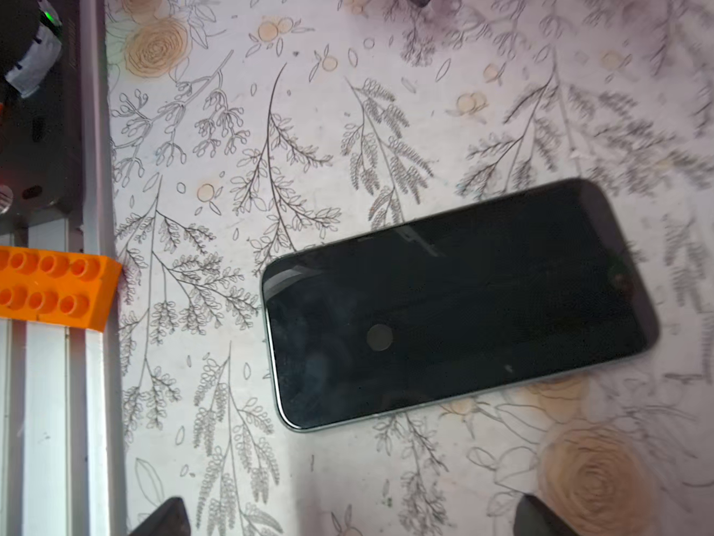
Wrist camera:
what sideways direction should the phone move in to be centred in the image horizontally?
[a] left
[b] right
a

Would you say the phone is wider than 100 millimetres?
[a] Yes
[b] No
b

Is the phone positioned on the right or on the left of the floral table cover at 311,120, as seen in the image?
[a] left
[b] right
b

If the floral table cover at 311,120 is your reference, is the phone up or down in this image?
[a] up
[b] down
b

